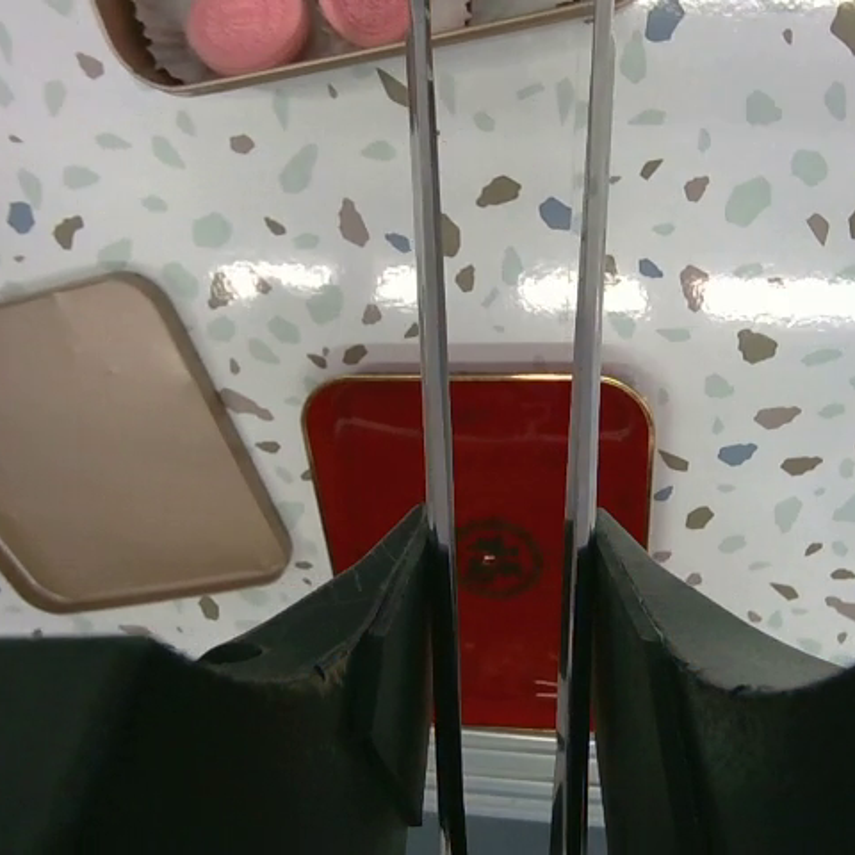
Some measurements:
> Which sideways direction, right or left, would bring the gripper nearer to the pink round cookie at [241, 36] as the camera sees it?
left
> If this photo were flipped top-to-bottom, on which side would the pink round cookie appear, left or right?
left
